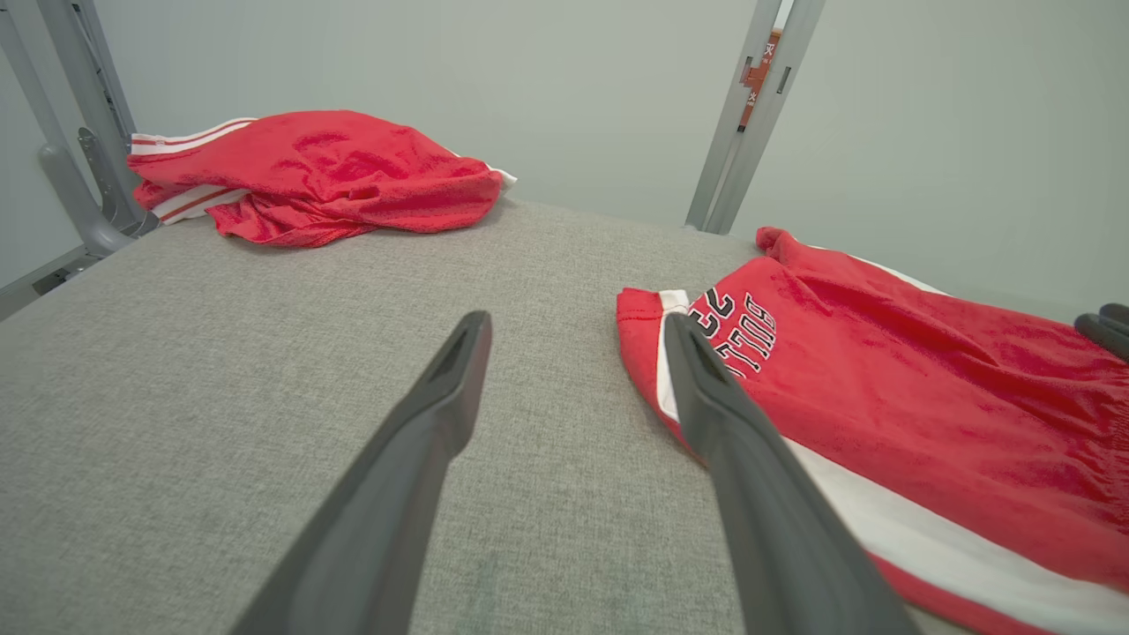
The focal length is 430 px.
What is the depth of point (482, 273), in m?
0.293
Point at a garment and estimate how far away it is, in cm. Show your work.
Position in the image: (303, 179)
Edges: (136, 198), (476, 159)
Size in the image = √((476 − 136)² + (198 − 159)²) = 342 px
True size ≈ 26.2 cm
Depth = focal length × true size ÷ size in the image = 430 × 26.2 ÷ 342 = 32.9 cm
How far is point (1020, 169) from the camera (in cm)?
61.3
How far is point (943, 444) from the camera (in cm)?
21.1
